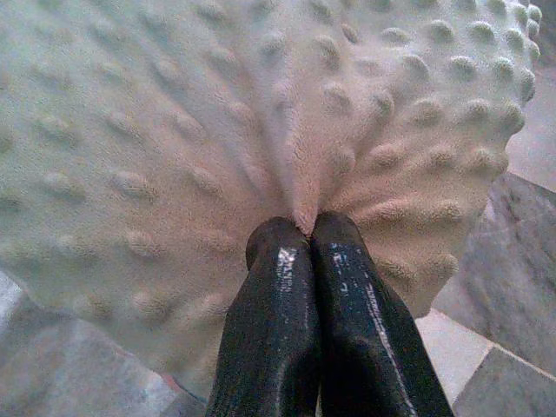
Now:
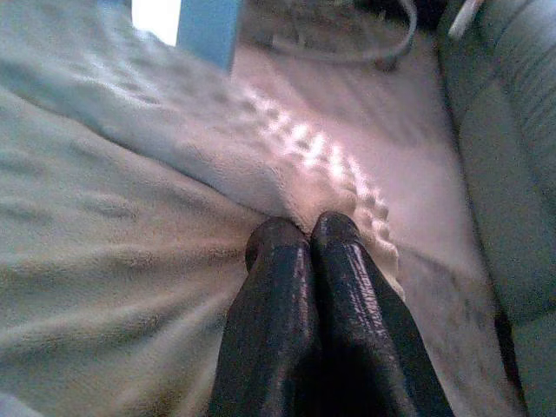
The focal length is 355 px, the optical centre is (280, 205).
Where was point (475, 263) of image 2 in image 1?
out of view
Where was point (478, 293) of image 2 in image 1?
out of view
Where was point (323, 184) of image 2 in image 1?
moved
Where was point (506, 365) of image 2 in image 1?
out of view
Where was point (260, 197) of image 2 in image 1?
moved
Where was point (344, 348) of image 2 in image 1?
on the gripper
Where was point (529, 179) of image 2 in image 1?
out of view
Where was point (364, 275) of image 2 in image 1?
on the gripper
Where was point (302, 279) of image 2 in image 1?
on the gripper
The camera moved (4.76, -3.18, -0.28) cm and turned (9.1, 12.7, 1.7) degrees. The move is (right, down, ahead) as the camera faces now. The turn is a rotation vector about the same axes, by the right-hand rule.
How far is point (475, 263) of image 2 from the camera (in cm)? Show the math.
In image 1: out of view, so can't triangulate
Estimated depth ≈ 72.5 cm
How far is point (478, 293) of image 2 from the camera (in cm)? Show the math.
In image 1: out of view, so can't triangulate
Estimated depth ≈ 67.8 cm
